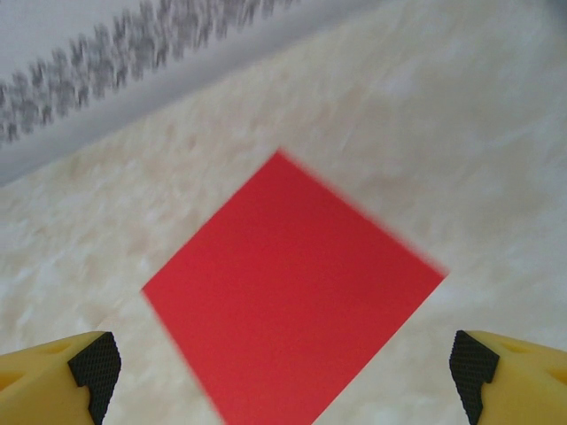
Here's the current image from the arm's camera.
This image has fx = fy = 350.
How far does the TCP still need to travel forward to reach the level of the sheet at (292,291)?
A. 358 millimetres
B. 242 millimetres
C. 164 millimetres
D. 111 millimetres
C
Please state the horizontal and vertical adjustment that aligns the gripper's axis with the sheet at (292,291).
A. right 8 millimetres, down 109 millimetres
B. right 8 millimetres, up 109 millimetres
A
